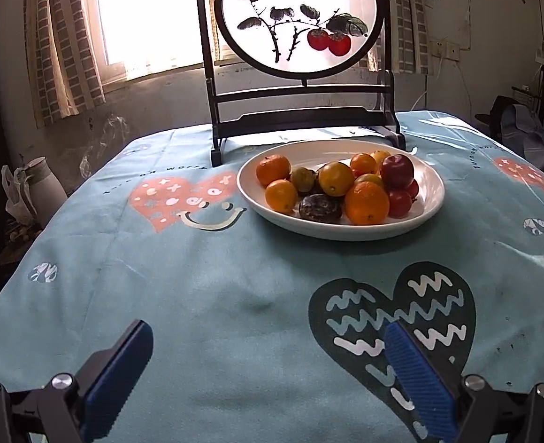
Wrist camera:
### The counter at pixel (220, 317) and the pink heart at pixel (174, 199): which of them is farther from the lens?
pink heart

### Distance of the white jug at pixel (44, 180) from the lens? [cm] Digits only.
71.8

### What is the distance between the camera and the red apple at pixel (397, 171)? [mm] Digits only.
286

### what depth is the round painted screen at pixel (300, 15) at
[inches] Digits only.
16.6

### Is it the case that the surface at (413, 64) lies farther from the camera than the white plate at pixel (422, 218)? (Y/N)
Y.

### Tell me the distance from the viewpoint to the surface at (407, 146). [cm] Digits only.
50.0

